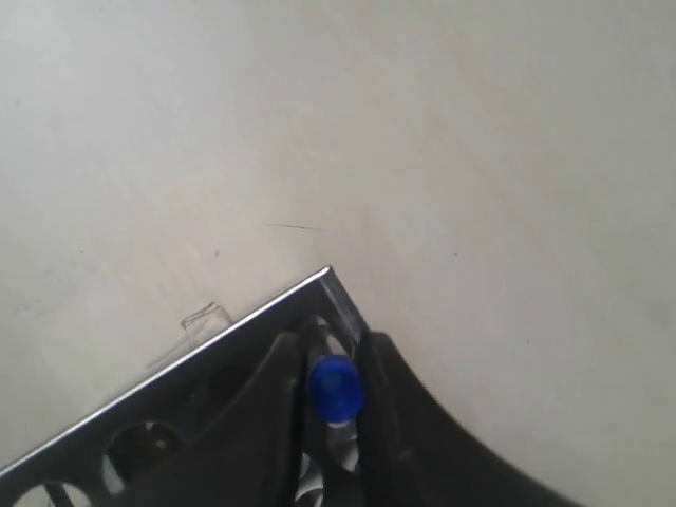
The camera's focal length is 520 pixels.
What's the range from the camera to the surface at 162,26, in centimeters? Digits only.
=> 23.8
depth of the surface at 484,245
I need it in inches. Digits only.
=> 9.5
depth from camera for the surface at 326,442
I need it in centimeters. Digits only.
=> 13.9
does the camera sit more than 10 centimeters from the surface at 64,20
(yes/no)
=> Yes
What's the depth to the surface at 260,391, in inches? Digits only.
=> 3.5
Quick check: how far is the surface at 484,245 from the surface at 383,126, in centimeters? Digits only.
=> 7.3
